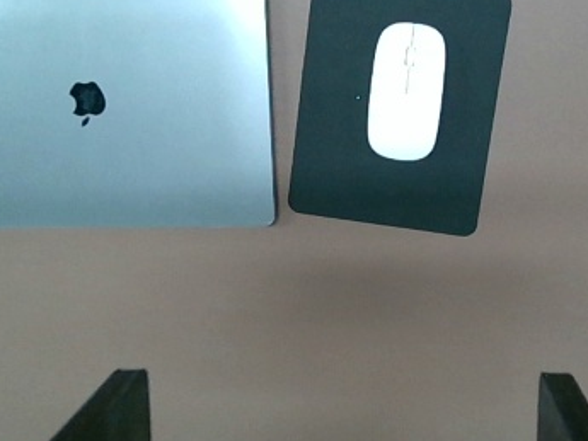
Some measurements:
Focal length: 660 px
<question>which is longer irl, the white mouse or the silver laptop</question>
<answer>the silver laptop</answer>
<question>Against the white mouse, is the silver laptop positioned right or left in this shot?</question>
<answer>left</answer>
